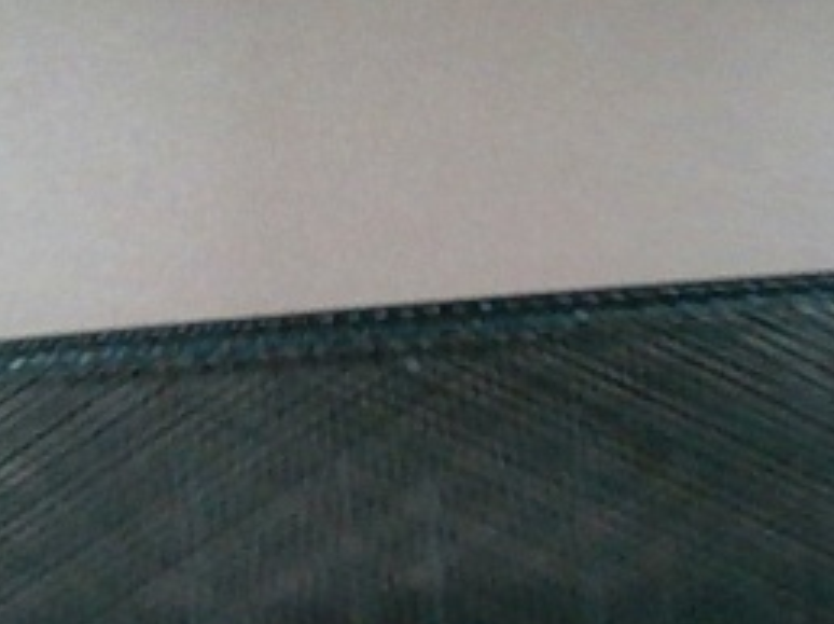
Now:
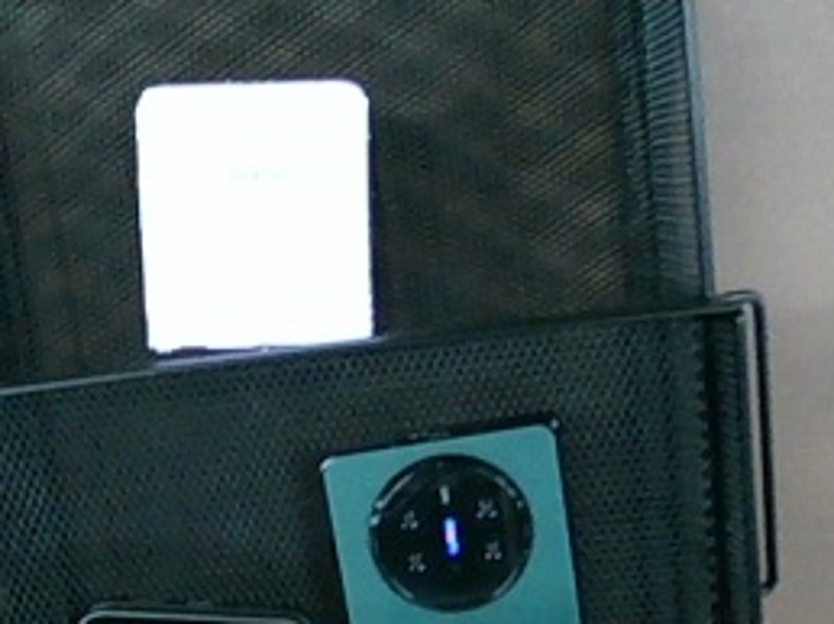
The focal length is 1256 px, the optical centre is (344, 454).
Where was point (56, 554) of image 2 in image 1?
out of view
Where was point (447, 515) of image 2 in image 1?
out of view
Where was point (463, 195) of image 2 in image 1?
out of view
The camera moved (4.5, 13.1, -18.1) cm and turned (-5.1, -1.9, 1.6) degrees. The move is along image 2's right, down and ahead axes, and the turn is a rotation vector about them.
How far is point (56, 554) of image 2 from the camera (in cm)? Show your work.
Same point in image 1: out of view, so can't triangulate
Depth by eye ≈ 49.0 cm
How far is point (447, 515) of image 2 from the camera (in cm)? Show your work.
Same point in image 1: out of view, so can't triangulate
Depth by eye ≈ 36.3 cm
